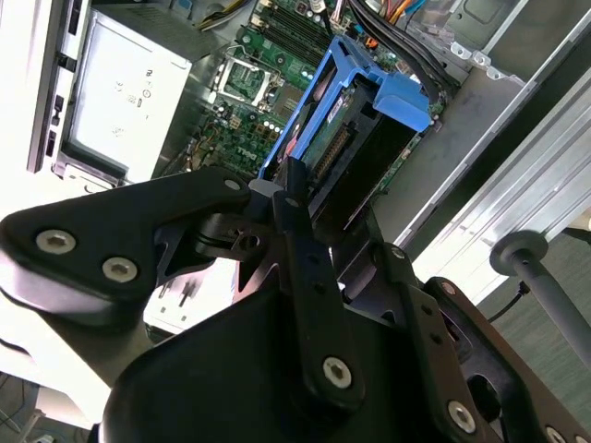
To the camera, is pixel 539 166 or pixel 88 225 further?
pixel 539 166

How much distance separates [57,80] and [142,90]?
2.55 inches

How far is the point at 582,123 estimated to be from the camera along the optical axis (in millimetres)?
448

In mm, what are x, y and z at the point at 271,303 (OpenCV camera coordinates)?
(-5, 19, 81)

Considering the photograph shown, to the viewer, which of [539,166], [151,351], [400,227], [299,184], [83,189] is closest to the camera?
[151,351]

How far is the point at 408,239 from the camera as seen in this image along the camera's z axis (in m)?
0.346

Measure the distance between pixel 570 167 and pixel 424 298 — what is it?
0.510 meters

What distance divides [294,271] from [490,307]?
1912mm

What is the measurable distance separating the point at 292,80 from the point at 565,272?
178.2 cm

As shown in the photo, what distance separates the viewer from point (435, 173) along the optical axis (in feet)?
1.240

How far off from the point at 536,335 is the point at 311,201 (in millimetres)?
2153

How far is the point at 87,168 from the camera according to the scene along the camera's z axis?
32.9 centimetres

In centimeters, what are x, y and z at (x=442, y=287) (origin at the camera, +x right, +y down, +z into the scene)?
(4.7, 2.2, 11.6)

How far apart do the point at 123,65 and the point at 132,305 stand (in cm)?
28.4

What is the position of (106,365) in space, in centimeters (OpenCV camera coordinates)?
(-3.2, 2.5, 6.2)

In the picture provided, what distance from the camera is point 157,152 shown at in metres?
0.327

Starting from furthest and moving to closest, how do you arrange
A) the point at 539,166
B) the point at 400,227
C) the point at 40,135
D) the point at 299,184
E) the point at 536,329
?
1. the point at 536,329
2. the point at 539,166
3. the point at 400,227
4. the point at 40,135
5. the point at 299,184

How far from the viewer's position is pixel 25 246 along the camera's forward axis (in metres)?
0.062

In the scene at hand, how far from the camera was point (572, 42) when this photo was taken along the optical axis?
257 mm

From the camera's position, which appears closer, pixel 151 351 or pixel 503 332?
pixel 151 351

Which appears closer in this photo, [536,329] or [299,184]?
[299,184]

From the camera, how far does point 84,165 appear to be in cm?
32.8

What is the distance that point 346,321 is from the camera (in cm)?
7.7
